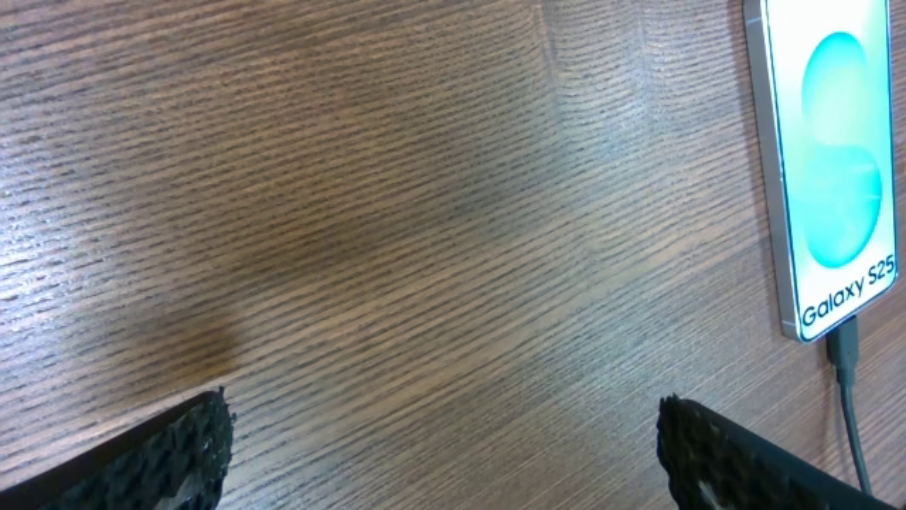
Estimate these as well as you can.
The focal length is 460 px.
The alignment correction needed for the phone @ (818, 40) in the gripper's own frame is 13.5 centimeters right and 7.0 centimeters up.
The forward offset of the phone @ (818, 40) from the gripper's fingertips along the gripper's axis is 11.5 centimeters.
